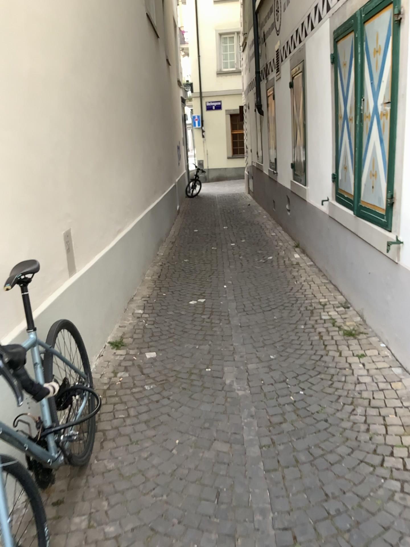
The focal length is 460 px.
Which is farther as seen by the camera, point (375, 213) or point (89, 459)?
point (375, 213)

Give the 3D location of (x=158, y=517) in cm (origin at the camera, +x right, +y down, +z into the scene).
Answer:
(-20, 102, 191)

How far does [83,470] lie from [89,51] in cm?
303

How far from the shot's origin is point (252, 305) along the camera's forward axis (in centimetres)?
442

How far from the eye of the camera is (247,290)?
191 inches

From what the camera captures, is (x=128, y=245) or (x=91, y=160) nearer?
(x=91, y=160)

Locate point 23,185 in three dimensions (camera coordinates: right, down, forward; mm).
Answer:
(-919, -433, 2316)

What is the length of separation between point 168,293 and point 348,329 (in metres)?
1.99

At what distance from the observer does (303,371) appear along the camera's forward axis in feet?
10.0

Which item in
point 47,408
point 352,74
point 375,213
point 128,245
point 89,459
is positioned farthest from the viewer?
point 128,245

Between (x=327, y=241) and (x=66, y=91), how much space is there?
300 centimetres

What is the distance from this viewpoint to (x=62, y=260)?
2.82m

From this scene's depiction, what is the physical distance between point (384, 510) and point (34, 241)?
6.75 ft

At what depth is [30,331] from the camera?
203 cm

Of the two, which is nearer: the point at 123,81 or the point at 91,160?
the point at 91,160

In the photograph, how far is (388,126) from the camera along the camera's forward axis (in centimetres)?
300

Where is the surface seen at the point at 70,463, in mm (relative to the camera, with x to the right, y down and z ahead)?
(-572, 811, 1944)

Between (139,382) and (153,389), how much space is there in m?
0.13

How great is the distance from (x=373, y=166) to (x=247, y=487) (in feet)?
7.67

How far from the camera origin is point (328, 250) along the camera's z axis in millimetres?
4820

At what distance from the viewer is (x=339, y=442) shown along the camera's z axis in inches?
91.3

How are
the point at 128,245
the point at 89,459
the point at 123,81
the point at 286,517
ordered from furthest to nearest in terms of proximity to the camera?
the point at 123,81 > the point at 128,245 > the point at 89,459 > the point at 286,517

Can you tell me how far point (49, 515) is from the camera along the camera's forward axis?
191cm
